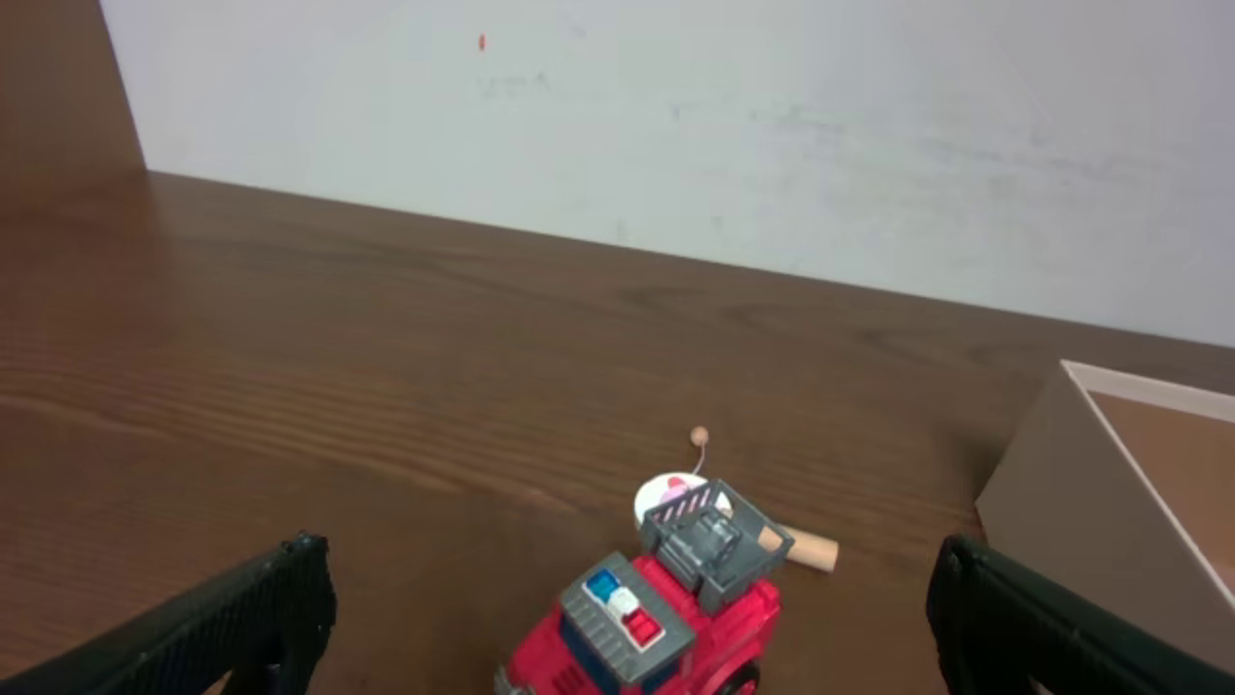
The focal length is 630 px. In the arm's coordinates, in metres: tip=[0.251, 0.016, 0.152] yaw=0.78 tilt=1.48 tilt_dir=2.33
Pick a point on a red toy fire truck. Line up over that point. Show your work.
Red toy fire truck: pixel (658, 626)
Spot straight below the gripper: below the picture
Error right in the picture ≈ 0.026 m
Error up in the picture ≈ 0.057 m
Picture right, in the arm's axes = (cos(yaw), sin(yaw)) = (cos(0.78), sin(0.78)) = (0.711, 0.703)
Picture up, in the arm's axes = (-sin(yaw), cos(yaw)) = (-0.703, 0.711)
Move = error right · picture right + error up · picture up = 0.026 · (0.711, 0.703) + 0.057 · (-0.703, 0.711) = (-0.022, 0.059) m
Target = tip + move = (0.251, 0.016) + (-0.022, 0.059) = (0.229, 0.075) m
Distance to move = √((-0.022)² + 0.059²) = 0.063 m
Lined up before moving (within 0.02 m)? 0.063 ≥ 0.02, so no
